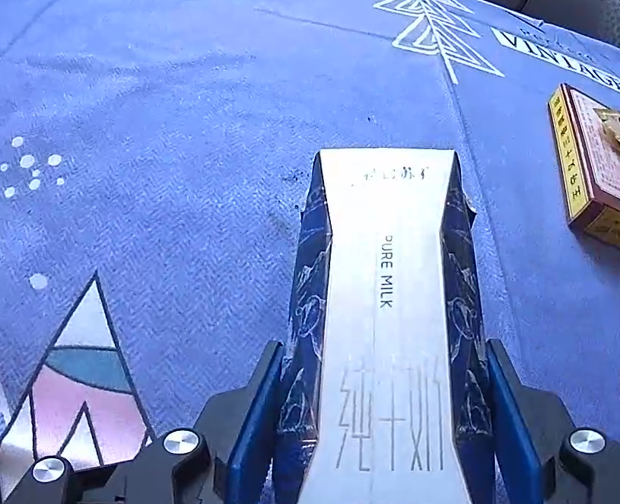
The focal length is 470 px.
The point at (520,266) has a depth from the camera of 19 centimetres.
Of the point at (375,110) and the point at (319,466), nearest the camera position is the point at (319,466).
The image puts the point at (71,391) at a depth of 13 centimetres.
Of the point at (360,201) and the point at (237,68), the camera is closer to the point at (360,201).
In this image, the depth of the point at (169,51) is roughly 23 centimetres.
As the crow flies, the point at (520,266) to the point at (71,391) is 18 centimetres.
